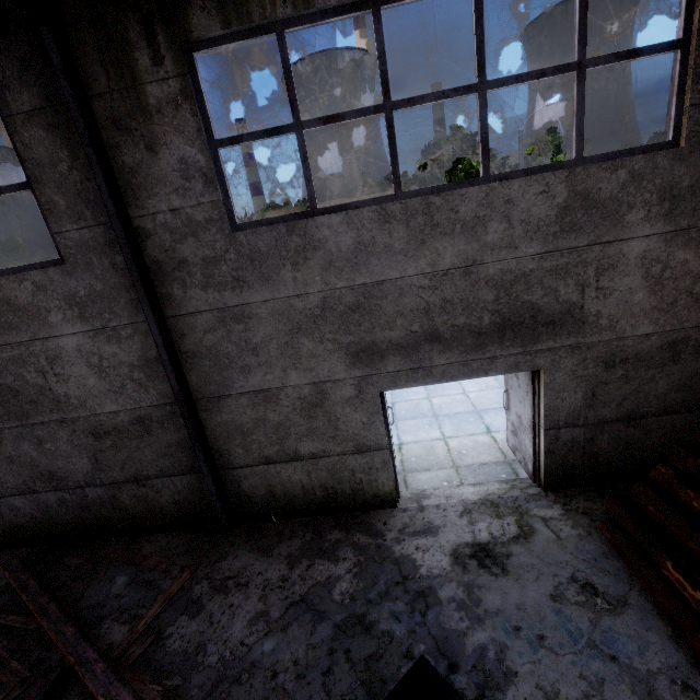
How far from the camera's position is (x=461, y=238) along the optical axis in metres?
4.55

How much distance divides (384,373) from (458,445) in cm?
335

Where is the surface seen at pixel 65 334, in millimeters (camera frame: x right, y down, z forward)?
(-4239, -236, 5207)

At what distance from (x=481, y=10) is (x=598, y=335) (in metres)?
4.19

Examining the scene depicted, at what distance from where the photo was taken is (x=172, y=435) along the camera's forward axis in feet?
18.7

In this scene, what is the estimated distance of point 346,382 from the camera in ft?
17.3

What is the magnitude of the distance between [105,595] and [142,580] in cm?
52

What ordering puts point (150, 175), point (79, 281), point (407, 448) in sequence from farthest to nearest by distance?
point (407, 448)
point (79, 281)
point (150, 175)

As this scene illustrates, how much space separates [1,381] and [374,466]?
6.06 metres

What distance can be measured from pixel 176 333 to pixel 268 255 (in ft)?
5.97

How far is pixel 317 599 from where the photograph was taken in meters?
4.70

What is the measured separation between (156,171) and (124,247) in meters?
1.06

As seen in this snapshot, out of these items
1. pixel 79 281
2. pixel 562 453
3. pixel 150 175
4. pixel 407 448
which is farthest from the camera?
pixel 407 448

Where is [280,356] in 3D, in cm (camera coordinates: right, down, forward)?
(-103, 9, 518)

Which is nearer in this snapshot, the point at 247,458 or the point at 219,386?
the point at 219,386

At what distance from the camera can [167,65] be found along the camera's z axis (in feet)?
13.3

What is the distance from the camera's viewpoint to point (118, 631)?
4.77 metres

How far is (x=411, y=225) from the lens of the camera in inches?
178

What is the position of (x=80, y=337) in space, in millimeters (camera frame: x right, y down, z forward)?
(-4017, -187, 5215)

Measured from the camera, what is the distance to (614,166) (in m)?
4.21

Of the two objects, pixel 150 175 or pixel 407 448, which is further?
pixel 407 448

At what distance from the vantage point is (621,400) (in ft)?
17.0

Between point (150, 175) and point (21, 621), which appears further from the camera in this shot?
point (21, 621)
